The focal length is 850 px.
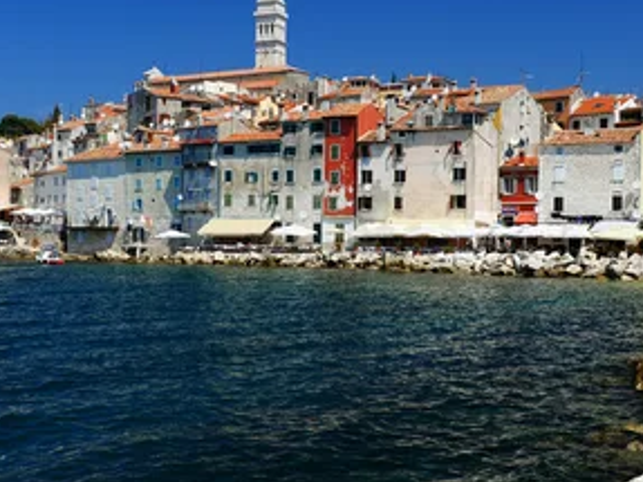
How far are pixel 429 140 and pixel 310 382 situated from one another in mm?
47950

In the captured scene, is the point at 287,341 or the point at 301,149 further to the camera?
the point at 301,149

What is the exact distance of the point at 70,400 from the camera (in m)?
18.0

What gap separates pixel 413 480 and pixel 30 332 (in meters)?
20.0

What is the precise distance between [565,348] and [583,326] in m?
5.61

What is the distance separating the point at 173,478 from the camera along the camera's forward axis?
41.1 ft

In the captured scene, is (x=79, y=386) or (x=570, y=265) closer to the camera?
(x=79, y=386)

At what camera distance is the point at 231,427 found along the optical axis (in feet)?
51.7

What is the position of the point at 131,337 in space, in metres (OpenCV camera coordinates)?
(-6.36, 3.22, 27.74)

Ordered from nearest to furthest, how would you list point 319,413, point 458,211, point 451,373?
point 319,413 → point 451,373 → point 458,211

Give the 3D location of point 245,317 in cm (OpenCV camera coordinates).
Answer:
(-306, 304, 3349)

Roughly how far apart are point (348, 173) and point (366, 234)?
6.33 metres

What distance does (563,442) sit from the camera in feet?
48.7

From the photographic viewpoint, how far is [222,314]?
3442cm

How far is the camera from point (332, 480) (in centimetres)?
1259

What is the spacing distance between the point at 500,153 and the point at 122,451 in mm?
56938

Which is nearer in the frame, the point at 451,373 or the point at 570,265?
the point at 451,373

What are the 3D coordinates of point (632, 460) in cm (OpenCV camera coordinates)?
(490, 348, 1364)

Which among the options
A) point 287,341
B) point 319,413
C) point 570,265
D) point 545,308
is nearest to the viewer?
point 319,413

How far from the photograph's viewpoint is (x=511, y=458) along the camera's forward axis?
13911 millimetres

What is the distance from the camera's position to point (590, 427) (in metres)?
16.0

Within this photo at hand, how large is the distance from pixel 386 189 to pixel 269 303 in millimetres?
30730

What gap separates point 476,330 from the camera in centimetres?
2940
